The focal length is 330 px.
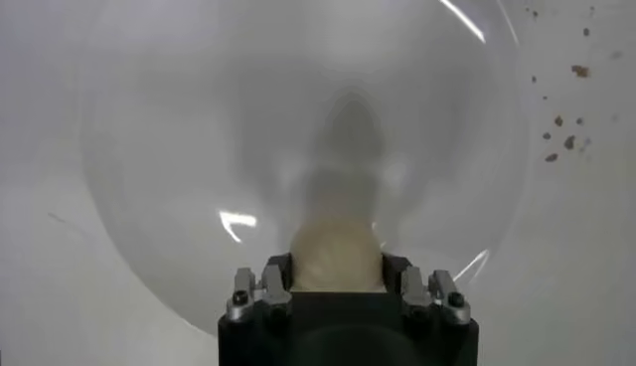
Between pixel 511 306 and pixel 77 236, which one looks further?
pixel 511 306

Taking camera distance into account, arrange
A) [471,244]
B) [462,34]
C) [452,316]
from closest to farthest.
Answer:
[452,316]
[462,34]
[471,244]

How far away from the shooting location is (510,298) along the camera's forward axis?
275mm

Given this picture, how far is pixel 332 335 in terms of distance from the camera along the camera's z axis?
0.131m

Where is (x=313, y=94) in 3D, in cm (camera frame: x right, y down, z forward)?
(-0.6, -6.8, 24.5)

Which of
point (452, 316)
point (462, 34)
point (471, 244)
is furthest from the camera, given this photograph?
point (471, 244)

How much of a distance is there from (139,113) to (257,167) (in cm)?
8.9

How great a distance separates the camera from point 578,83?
0.258 metres

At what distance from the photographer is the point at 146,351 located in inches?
10.26

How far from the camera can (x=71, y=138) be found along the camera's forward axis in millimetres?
241

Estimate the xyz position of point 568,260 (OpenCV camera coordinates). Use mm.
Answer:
(208, 61, 275)

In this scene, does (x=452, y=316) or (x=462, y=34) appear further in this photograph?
(x=462, y=34)

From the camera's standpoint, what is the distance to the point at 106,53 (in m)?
0.214

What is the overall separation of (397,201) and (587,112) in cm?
16.9

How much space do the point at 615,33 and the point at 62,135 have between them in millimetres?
428

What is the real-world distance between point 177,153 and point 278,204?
3.25 inches

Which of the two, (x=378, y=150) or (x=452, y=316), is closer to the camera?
(x=452, y=316)

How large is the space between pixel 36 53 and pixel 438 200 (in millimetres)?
316

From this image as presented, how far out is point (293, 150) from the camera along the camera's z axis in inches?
9.79

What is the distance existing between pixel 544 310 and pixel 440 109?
0.194 m

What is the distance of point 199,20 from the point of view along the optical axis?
8.91 inches

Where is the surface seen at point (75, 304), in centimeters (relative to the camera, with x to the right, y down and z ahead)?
(-19.2, 9.1, 25.3)

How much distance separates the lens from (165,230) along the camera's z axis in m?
0.243
